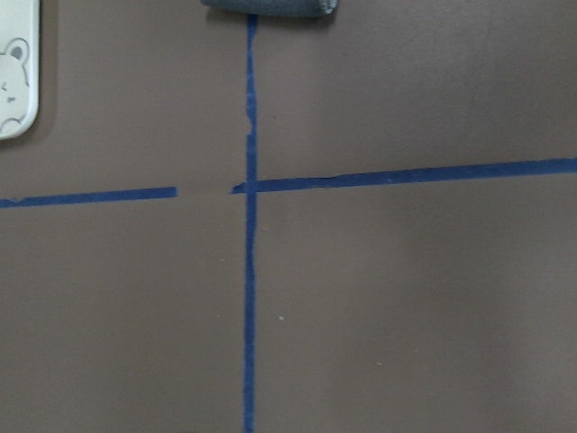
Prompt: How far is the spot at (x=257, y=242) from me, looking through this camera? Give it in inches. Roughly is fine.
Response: Around 14 in

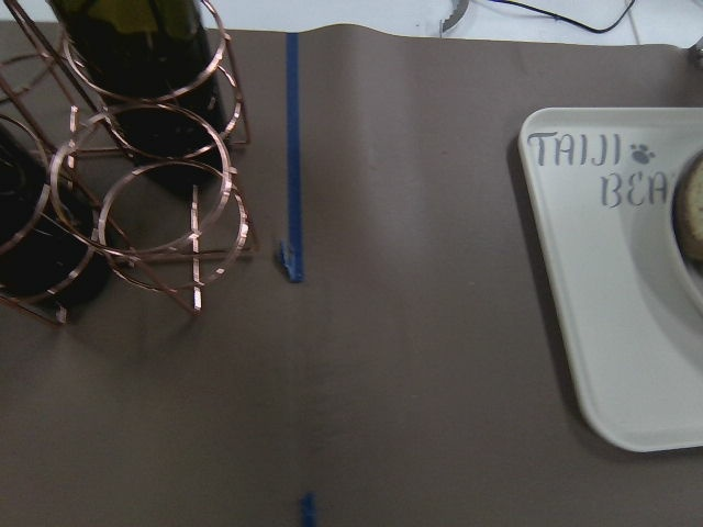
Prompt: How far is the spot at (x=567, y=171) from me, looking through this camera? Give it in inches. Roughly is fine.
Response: Around 17 in

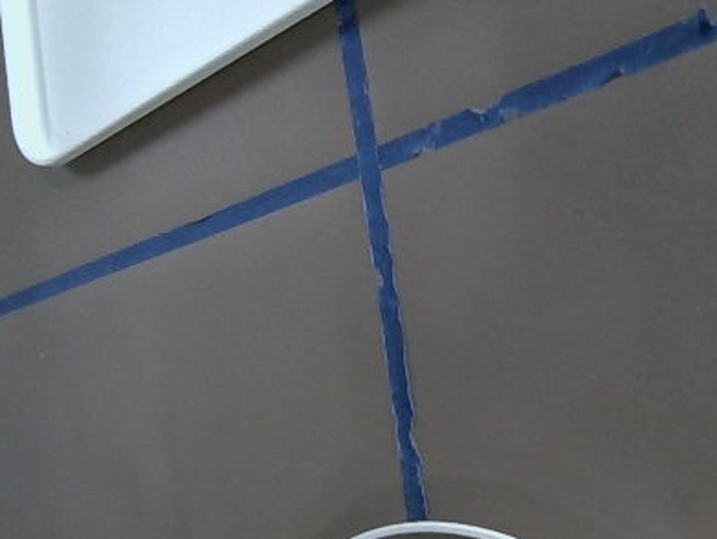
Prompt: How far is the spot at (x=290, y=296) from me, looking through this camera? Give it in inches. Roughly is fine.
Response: Around 14 in

